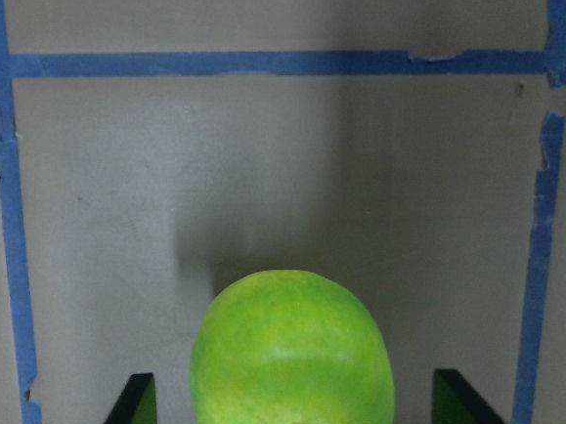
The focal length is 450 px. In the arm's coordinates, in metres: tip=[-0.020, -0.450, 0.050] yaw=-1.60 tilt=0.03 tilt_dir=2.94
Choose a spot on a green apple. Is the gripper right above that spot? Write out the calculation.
Green apple: at (290, 373)
Spot straight below the gripper: (290, 381)
Offset right in the image ≈ 0.000 m
Offset up in the image ≈ 0.008 m
Image right, in the arm's axes = (cos(yaw), sin(yaw)) = (cos(-1.60), sin(-1.60)) = (-0.029, -1.000)
Image up, in the arm's axes = (-sin(yaw), cos(yaw)) = (1.000, -0.029)
Move = offset right * image right + offset up * image up = 0.000 * (-0.029, -1.000) + 0.008 * (1.000, -0.029) = (0.008, 0.000) m
Target = tip + move = (-0.020, -0.450) + (0.008, 0.000) = (-0.012, -0.450) m
Distance to move = sqrt(0.008^2 + 0.000^2) = 0.008 m
Lined up (within 0.02 m)? 0.008 < 0.02, so yes
